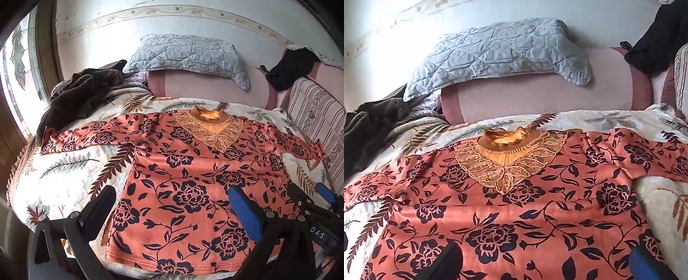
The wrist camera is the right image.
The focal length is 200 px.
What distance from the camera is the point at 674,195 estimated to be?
0.832 ft

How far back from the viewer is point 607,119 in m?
0.566

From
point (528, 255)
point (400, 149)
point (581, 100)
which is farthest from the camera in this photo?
point (581, 100)

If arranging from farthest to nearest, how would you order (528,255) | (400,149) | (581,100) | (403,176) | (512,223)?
(581,100), (400,149), (403,176), (512,223), (528,255)

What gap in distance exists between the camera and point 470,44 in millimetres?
638

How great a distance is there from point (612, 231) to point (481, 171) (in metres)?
0.282

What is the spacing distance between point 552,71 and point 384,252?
2.099 feet

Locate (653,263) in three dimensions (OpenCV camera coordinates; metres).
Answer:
(0.067, 0.058, 0.067)

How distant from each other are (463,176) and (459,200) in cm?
7.3

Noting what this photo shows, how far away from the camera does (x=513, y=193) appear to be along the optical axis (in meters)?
0.338

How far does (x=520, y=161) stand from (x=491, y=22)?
72.0 centimetres

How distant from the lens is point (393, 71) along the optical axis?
0.928 meters

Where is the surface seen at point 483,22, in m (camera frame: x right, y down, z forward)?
(-0.164, -0.550, 0.807)

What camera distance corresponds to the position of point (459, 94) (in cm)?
69.3

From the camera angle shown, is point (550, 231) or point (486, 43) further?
point (486, 43)

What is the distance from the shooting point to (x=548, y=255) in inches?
8.57

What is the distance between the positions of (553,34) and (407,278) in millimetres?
712

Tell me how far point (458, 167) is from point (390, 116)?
47.9 centimetres

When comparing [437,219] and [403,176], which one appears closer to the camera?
[437,219]

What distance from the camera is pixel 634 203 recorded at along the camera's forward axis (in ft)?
0.877

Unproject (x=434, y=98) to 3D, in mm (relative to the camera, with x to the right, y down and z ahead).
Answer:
(-339, -184, 785)

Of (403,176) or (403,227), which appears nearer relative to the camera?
(403,227)

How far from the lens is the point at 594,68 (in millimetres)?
629
